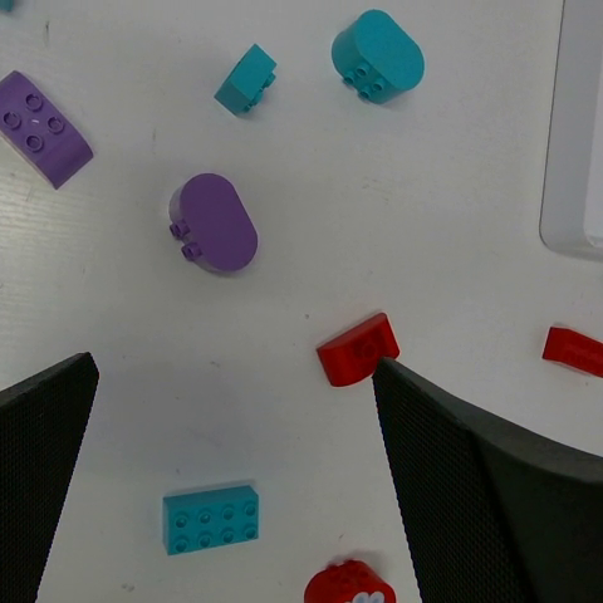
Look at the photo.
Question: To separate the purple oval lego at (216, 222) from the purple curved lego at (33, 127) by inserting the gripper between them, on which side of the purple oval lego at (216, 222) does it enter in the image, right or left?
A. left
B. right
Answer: A

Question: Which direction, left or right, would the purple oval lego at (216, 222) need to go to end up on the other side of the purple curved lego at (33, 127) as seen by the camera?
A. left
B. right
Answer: A

